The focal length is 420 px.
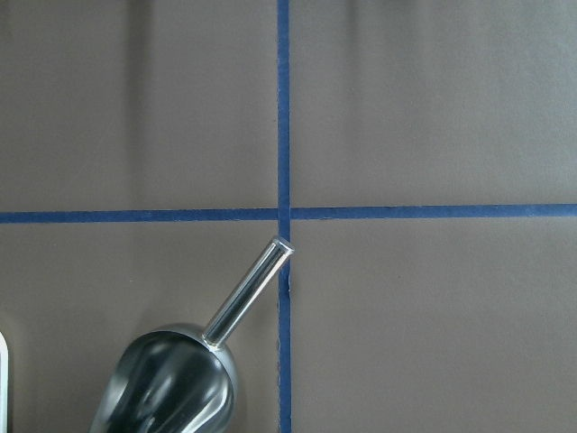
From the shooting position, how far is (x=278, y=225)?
0.356 metres

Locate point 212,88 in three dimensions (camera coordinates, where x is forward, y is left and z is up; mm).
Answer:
(363, 67, 110)

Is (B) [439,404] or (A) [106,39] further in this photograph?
(A) [106,39]

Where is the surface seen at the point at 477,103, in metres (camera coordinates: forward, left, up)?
(0.347, -0.156, 0.093)

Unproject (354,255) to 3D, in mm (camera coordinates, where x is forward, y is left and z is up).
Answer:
(350, -55, -34)

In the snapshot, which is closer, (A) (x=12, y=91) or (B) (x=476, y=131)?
(B) (x=476, y=131)

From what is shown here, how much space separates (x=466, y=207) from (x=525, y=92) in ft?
0.349

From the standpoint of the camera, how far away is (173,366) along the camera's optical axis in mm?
320

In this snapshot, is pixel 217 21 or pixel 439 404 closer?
pixel 439 404

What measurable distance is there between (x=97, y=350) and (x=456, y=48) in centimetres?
40.2

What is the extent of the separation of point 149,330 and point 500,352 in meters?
0.295

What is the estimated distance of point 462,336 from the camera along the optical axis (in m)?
0.342

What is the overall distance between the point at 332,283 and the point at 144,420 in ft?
0.601

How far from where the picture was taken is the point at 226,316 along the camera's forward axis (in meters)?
0.307

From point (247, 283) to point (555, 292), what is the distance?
0.820ft

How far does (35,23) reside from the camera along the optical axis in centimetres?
37.6

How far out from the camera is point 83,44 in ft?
1.222

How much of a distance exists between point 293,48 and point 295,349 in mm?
257

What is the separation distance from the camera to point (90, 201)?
14.49 inches

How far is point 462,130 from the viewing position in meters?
0.347

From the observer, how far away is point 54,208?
370mm
